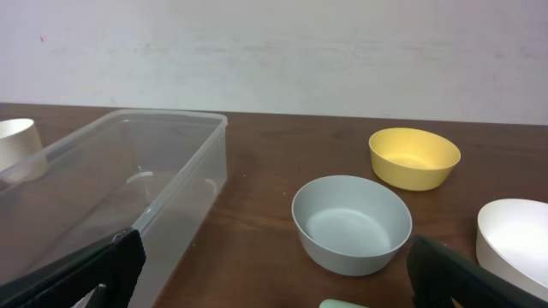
Suppose I mirror this picture across its horizontal axis. Would the white bowl at (512, 218) then appear on the left or right? Answer in JSON.
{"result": "right"}
To group a napkin with the white bowl at (512, 218), which side of the photo, right or left, should it be placed on? Answer in JSON.
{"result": "right"}
